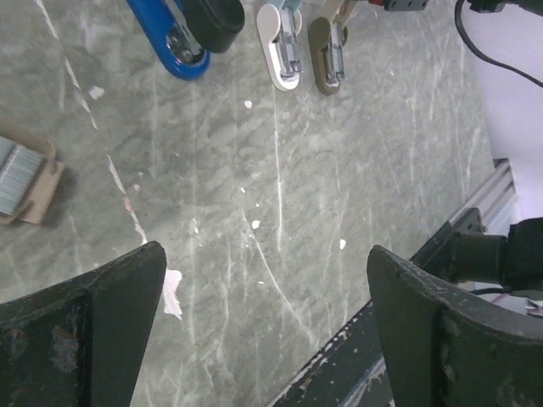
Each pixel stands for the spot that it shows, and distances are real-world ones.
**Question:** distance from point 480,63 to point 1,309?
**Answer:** 719 mm.

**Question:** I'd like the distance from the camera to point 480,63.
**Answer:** 608 mm.

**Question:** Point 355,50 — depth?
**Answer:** 385 mm.

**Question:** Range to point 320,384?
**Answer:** 326 mm.

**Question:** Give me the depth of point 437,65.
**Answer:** 504 mm.

